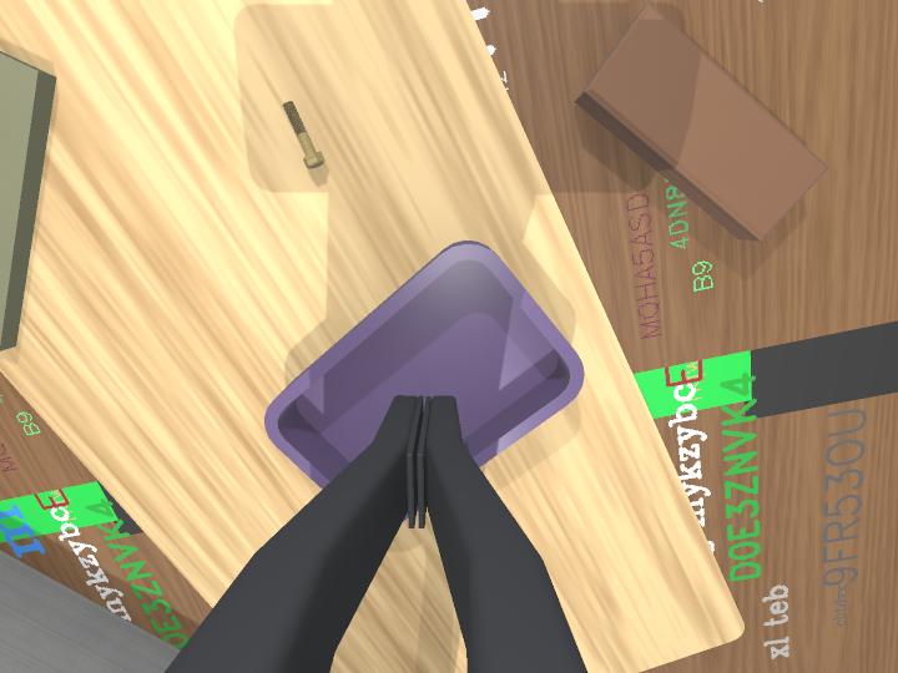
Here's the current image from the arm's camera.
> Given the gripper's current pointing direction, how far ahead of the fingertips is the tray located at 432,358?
~1 inch
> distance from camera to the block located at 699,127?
~5 inches
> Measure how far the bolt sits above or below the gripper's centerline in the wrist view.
up 4 inches
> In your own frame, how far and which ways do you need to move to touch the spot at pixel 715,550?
right 5 inches, down 3 inches and forward 1 inch
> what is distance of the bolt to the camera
~6 inches
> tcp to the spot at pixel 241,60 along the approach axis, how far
~1 inch
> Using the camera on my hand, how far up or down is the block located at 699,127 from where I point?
up 4 inches
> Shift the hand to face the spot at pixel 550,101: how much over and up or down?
right 2 inches and up 4 inches
